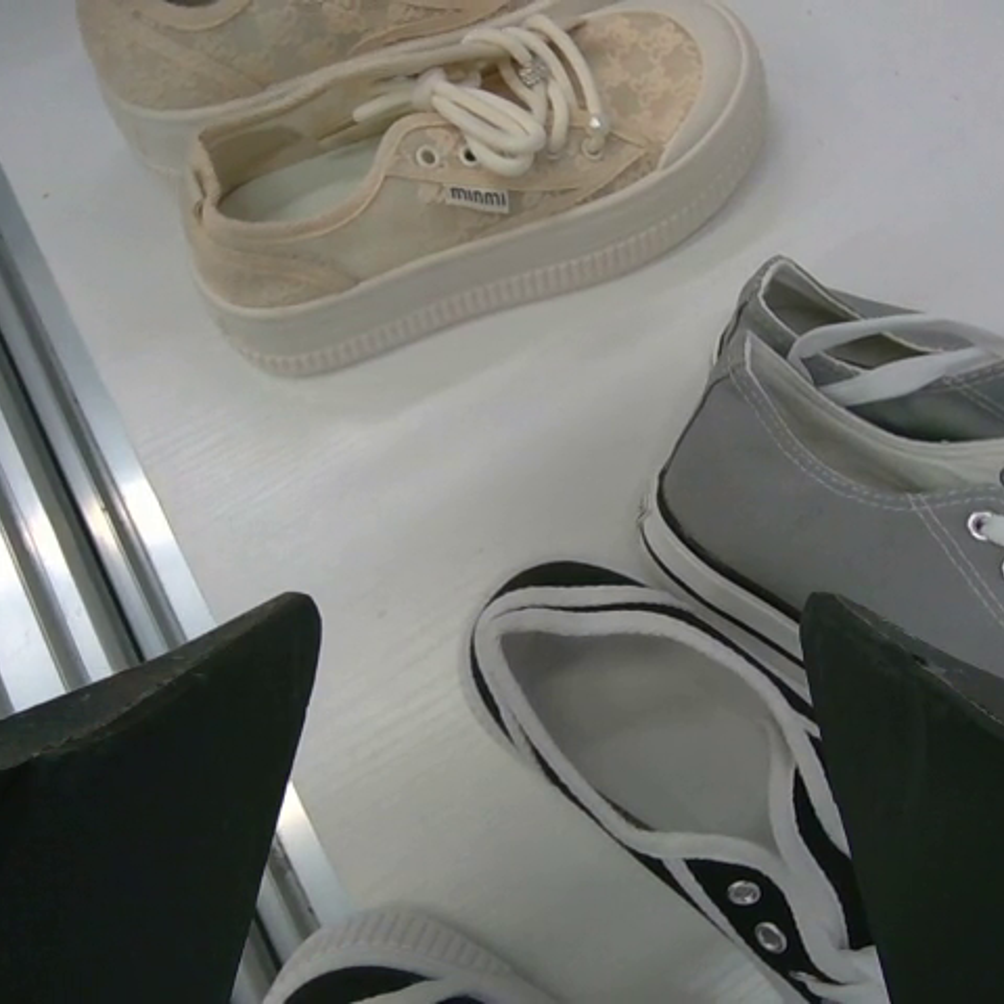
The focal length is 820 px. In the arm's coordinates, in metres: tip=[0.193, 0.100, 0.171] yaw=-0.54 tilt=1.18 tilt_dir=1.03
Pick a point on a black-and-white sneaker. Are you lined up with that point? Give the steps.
Black-and-white sneaker: at (668, 733)
Where the gripper would land if lowered vertically: (568, 695)
Offset right in the picture ≈ 0.037 m
Offset up in the picture ≈ -0.014 m
Picture right, in the arm's axes = (cos(yaw), sin(yaw)) = (cos(-0.54), sin(-0.54)) = (0.858, -0.514)
Picture up, in the arm's axes = (-sin(yaw), cos(yaw)) = (0.514, 0.858)
Move = offset right × picture right + offset up × picture up = 0.037 × (0.858, -0.514) + (-0.014) × (0.514, 0.858) = (0.025, -0.031) m
Target = tip + move = (0.193, 0.100) + (0.025, -0.031) = (0.218, 0.069) m
Length of the move = √(0.025² + (-0.031)²) = 0.040 m
Lined up (within 0.02 m)? 0.040 ≥ 0.02, so no
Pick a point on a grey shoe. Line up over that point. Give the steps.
Grey shoe: at (789, 496)
Where the gripper would land if lowered vertically: (568, 695)
Offset right in the picture ≈ 0.069 m
Offset up in the picture ≈ 0.053 m
Picture right, in the arm's axes = (cos(yaw), sin(yaw)) = (cos(-0.54), sin(-0.54)) = (0.858, -0.514)
Picture up, in the arm's axes = (-sin(yaw), cos(yaw)) = (0.514, 0.858)
Move = offset right × picture right + offset up × picture up = 0.069 × (0.858, -0.514) + 0.053 × (0.514, 0.858) = (0.086, 0.010) m
Target = tip + move = (0.193, 0.100) + (0.086, 0.010) = (0.279, 0.110) m
Length of the move = √(0.086² + 0.010²) = 0.087 m
Lined up to begin with (within 0.02 m)? 0.087 ≥ 0.02, so no
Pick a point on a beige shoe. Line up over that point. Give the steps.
Beige shoe: at (515, 166)
Where the gripper would land if lowered vertically: (568, 695)
Offset right in the picture ≈ -0.017 m
Offset up in the picture ≈ 0.174 m
Picture right, in the arm's axes = (cos(yaw), sin(yaw)) = (cos(-0.54), sin(-0.54)) = (0.858, -0.514)
Picture up, in the arm's axes = (-sin(yaw), cos(yaw)) = (0.514, 0.858)
Move = offset right × picture right + offset up × picture up = -0.017 × (0.858, -0.514) + 0.174 × (0.514, 0.858) = (0.075, 0.158) m
Target = tip + move = (0.193, 0.100) + (0.075, 0.158) = (0.268, 0.258) m
Length of the move = √(0.075² + 0.158²) = 0.175 m
Lined up to begin with (within 0.02 m)? 0.175 ≥ 0.02, so no
